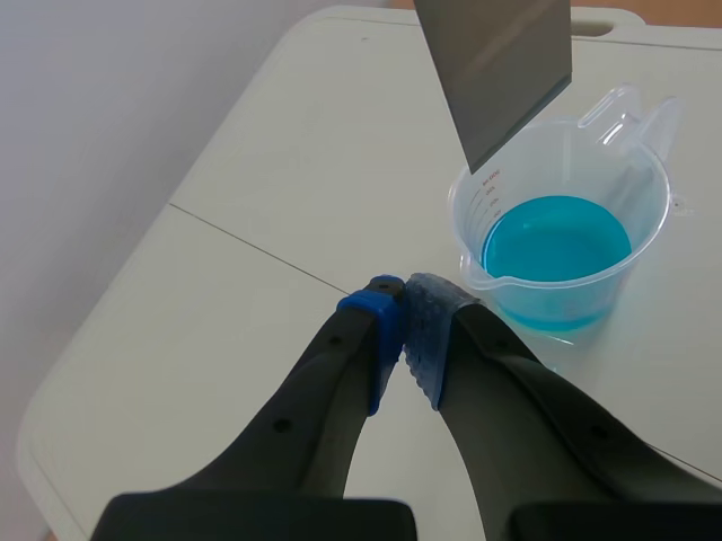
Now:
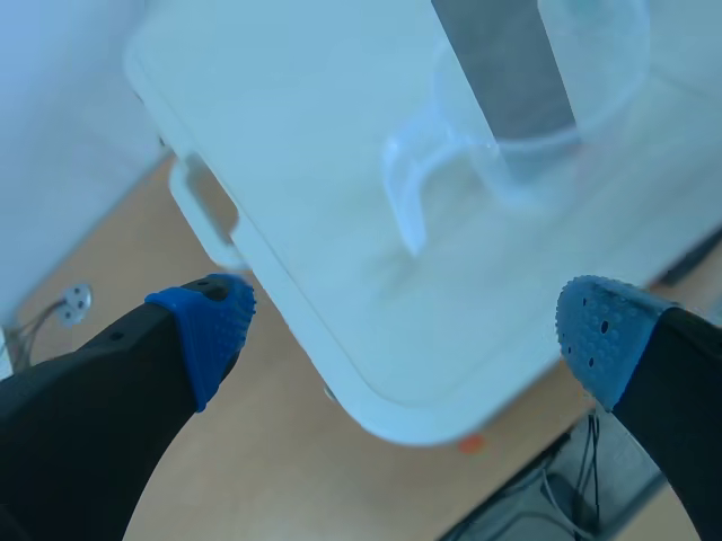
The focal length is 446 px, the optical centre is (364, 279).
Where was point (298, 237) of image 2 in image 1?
out of view
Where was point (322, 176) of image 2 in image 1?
out of view
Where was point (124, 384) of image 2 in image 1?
on the gripper
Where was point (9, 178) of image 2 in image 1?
out of view
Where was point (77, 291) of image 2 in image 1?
out of view
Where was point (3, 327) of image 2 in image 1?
out of view
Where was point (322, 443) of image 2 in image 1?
out of view
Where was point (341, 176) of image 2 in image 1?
out of view
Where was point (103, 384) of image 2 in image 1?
on the gripper
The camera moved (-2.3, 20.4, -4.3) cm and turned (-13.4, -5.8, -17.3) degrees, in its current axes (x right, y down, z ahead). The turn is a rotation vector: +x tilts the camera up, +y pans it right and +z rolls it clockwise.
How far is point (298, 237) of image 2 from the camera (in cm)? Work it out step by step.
Same point in image 1: out of view, so can't triangulate
Estimated depth ≈ 31.4 cm
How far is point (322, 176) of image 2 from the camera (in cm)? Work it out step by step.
Same point in image 1: out of view, so can't triangulate
Estimated depth ≈ 32.6 cm
